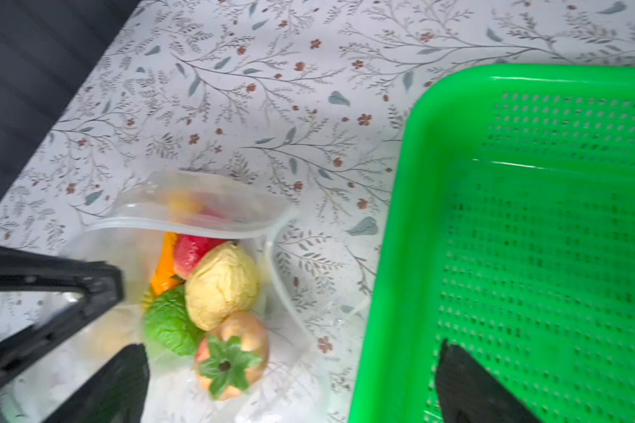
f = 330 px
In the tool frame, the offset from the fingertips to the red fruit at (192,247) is 9.8 cm left, 12.9 cm down and 21.0 cm forward.
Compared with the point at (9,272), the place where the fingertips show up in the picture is lower.
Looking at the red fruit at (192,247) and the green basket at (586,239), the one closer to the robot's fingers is the red fruit.
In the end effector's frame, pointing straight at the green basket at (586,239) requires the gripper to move down.
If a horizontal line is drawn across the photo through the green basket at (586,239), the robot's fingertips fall below it.
